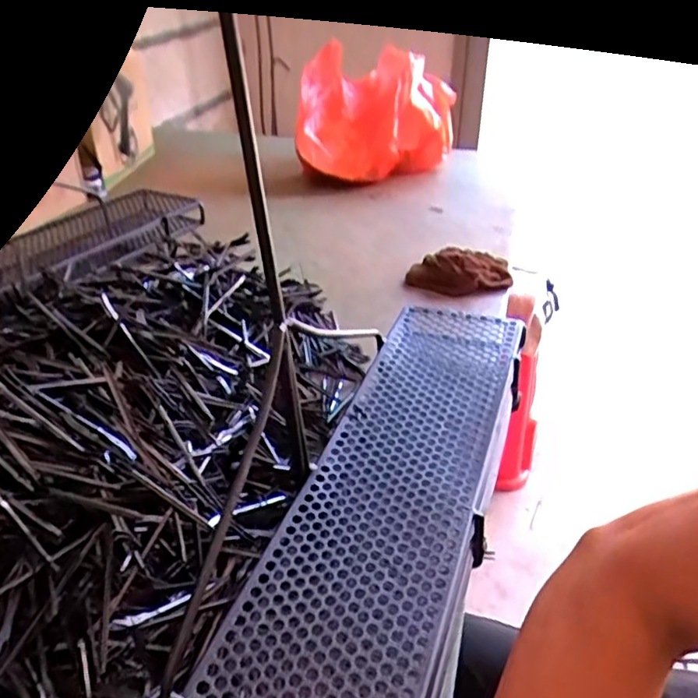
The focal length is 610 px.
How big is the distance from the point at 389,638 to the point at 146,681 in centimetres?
17.6

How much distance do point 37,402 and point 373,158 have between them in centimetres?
85.5

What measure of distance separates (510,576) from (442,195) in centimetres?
71.5

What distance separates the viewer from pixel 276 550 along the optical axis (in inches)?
18.24

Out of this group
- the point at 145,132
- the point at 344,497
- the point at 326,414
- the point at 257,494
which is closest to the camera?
the point at 344,497

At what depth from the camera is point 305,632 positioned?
1.338 feet

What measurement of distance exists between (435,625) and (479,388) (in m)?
0.26

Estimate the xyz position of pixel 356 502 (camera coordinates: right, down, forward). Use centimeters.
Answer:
(0.6, 12.6, 50.1)

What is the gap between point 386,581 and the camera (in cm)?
43.8

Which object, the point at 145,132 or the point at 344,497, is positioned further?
the point at 145,132

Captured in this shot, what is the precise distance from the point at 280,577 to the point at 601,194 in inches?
23.80

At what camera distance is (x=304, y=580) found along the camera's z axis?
0.44 metres

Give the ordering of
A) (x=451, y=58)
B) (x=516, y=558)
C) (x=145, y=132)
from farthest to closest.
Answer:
1. (x=451, y=58)
2. (x=145, y=132)
3. (x=516, y=558)

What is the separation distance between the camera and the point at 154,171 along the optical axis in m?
1.28

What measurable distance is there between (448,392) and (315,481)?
168 mm

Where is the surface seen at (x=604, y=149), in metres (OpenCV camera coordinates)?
(0.263, -0.205, 0.628)

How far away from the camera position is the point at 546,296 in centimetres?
113.8

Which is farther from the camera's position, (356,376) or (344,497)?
(356,376)

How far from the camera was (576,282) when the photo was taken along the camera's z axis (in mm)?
1081

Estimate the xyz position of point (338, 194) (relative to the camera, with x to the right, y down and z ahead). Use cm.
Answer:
(-2.1, -30.6, 120.5)

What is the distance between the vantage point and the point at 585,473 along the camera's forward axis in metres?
1.02

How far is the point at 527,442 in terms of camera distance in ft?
4.22

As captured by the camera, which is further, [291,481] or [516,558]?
[516,558]
